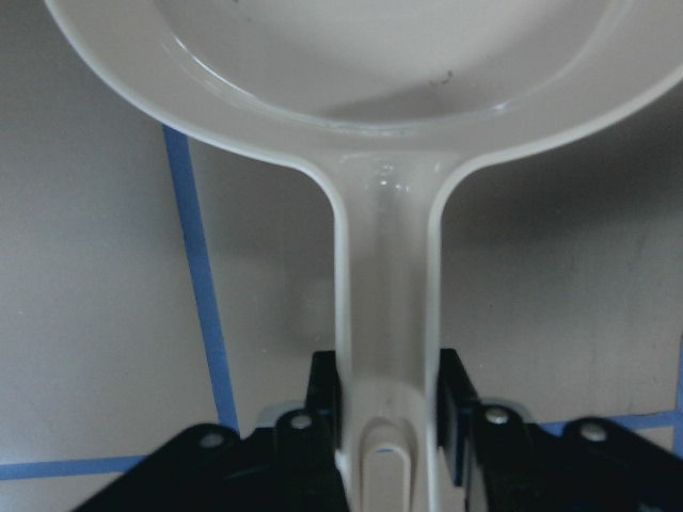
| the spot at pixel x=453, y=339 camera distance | 23.9 centimetres |
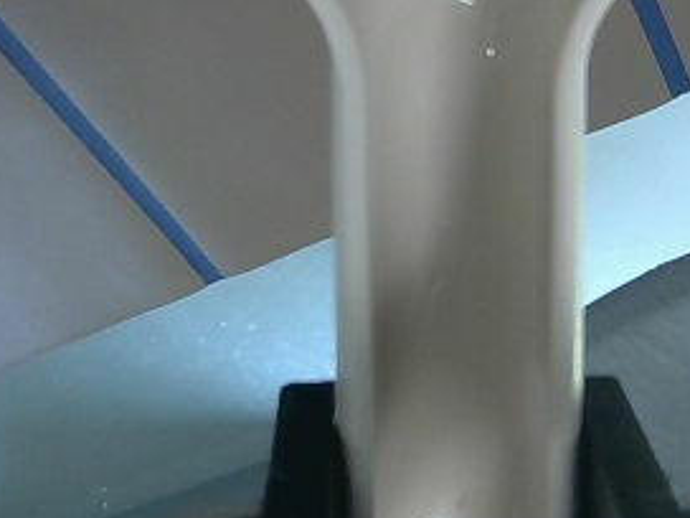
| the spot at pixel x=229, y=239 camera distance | 55.0 centimetres |
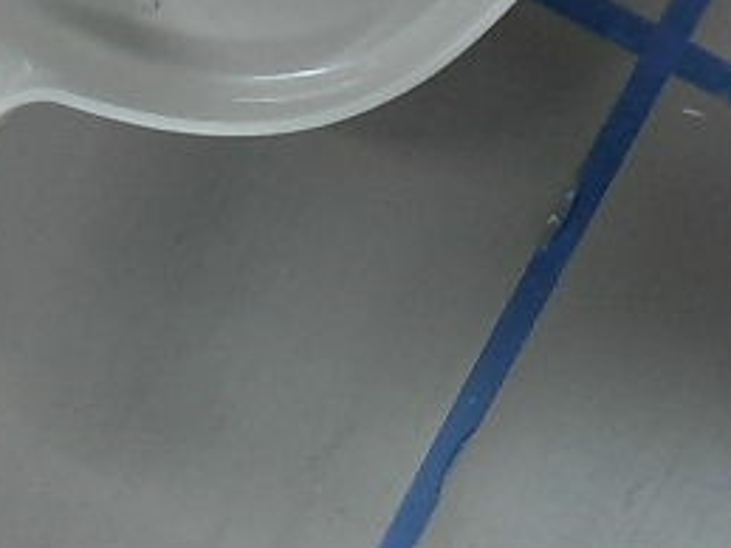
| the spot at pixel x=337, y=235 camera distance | 36.8 centimetres |
